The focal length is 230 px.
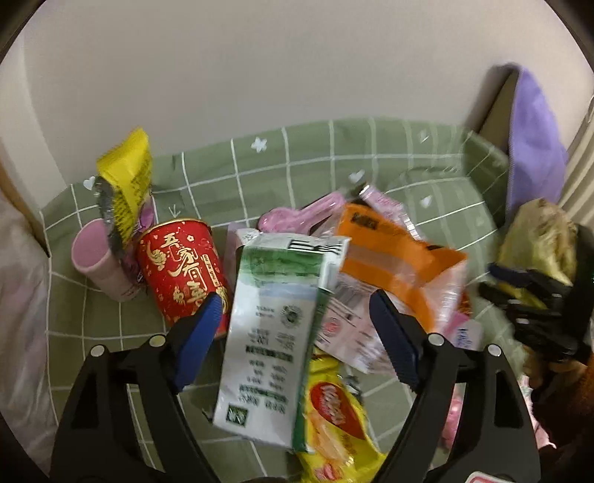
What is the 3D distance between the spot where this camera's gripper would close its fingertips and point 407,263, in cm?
8.8

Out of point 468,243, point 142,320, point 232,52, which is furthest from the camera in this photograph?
point 468,243

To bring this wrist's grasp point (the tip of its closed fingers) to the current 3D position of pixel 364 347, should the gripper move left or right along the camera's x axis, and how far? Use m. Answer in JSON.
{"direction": "right", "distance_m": 0.044}

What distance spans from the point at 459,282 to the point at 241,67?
24.1 cm

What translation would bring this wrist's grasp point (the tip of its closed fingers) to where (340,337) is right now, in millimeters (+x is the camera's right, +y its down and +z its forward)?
(30, 25, 4)

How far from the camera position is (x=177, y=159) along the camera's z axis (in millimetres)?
170

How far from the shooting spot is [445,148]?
0.767ft

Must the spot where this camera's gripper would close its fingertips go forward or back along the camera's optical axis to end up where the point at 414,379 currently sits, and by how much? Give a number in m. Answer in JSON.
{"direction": "back", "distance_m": 0.070}

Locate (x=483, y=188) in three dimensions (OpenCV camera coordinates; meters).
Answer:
(0.314, -0.091, 0.276)

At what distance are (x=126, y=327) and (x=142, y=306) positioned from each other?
2.4cm

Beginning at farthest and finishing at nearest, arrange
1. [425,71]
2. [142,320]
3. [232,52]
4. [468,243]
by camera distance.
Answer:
[468,243]
[425,71]
[142,320]
[232,52]

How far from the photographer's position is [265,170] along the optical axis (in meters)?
0.20

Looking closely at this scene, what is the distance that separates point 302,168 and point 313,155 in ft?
0.06

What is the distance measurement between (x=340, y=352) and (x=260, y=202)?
0.15m

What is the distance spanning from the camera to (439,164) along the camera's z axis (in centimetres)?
24.1

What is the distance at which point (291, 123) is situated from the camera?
206 millimetres

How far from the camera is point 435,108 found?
22.6cm

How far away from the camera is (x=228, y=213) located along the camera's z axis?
20.9cm

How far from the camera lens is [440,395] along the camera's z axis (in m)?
0.04

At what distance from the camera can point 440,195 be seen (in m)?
0.23

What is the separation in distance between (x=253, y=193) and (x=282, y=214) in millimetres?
34

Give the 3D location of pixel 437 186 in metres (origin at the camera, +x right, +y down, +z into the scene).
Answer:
(0.174, -0.069, 0.233)

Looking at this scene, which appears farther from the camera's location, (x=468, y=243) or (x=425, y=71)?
(x=468, y=243)

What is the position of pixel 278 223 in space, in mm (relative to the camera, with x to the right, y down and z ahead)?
(-14, -18, 210)

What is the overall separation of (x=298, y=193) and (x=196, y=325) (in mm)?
165

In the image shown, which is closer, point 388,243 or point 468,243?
point 388,243
